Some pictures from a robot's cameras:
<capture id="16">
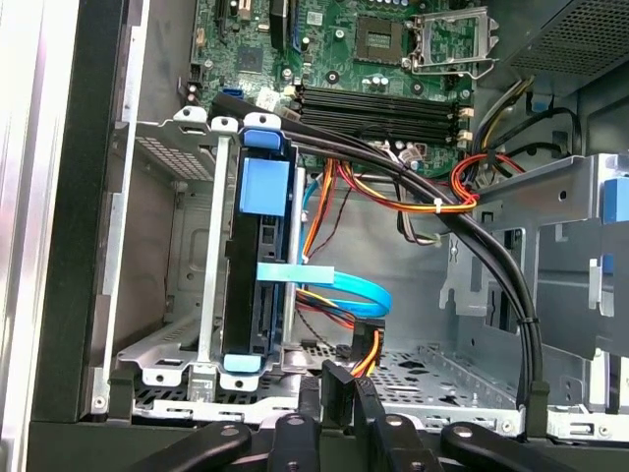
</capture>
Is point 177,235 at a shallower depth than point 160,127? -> nope
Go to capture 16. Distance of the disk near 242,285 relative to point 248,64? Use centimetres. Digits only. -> 22.3
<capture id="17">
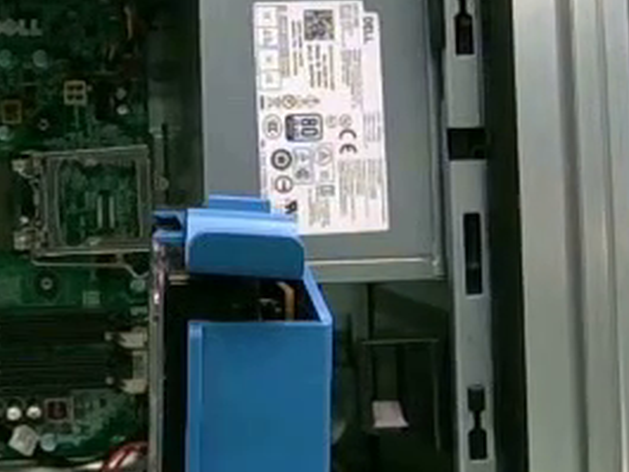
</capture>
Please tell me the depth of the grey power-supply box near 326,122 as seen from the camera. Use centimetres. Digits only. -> 31.3
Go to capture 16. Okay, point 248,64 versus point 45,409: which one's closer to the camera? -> point 45,409
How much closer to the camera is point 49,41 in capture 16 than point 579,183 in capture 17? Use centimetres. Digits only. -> 17.6
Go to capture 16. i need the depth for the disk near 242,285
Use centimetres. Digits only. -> 18.6
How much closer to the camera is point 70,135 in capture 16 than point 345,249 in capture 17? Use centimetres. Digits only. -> 15.5
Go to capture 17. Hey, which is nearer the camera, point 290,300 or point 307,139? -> point 290,300
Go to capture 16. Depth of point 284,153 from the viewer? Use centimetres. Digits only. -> 19.3
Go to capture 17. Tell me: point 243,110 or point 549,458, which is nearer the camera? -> point 243,110
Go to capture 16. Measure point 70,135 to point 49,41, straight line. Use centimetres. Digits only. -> 25.0
